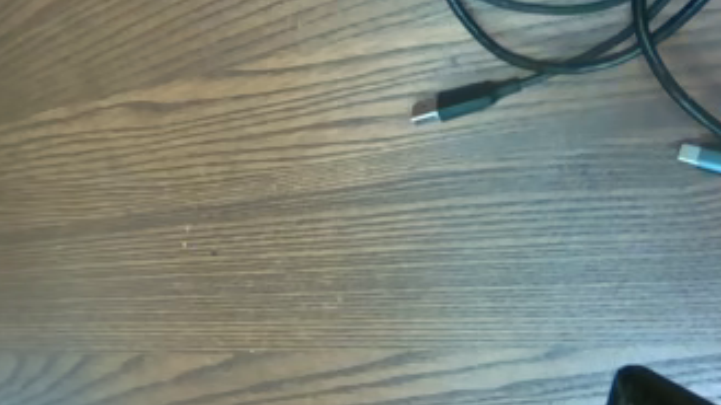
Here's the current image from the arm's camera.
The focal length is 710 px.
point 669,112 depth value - 0.312 m
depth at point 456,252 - 0.361 m
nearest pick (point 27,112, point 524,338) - point 524,338
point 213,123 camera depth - 0.385 m
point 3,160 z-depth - 0.447 m
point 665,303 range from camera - 0.336 m
